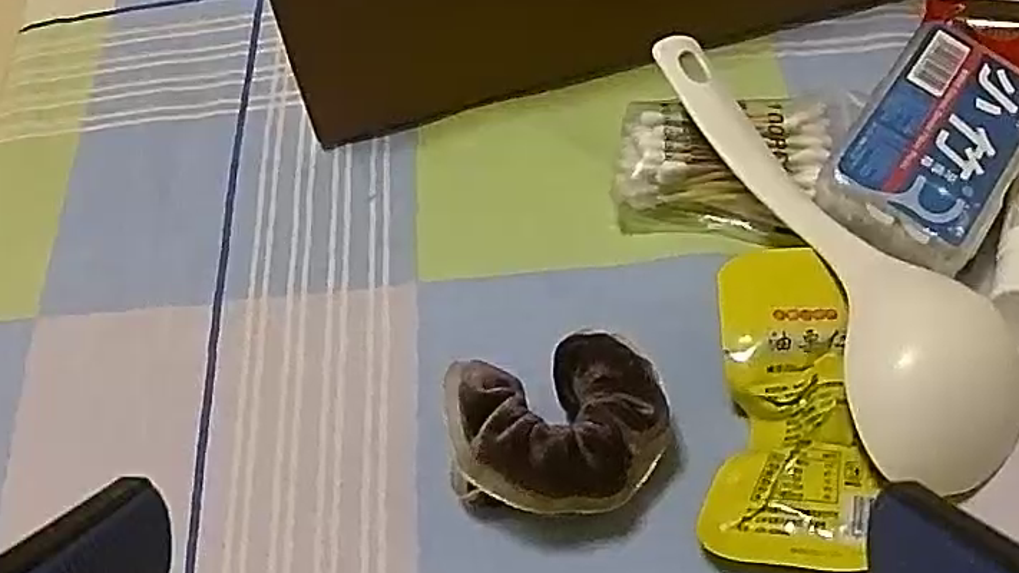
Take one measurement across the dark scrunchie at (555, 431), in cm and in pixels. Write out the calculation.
Physical size ~ 6.2 cm
Edge pixels: (448, 442), (670, 412)
Apparent size = sqrt((670 - 448)**2 + (442 - 412)**2) = 224 px
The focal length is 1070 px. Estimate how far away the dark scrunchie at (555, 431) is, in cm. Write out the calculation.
Depth = focal length * physical size / apparent size = 1070 * 6.2 / 224 = 29.6 cm
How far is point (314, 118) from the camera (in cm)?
39.4
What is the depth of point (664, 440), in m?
0.296
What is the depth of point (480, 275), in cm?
36.8
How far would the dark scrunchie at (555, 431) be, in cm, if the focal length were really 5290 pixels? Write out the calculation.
Depth = focal length * physical size / apparent size = 5290 * 6.2 / 224 = 146.4 cm
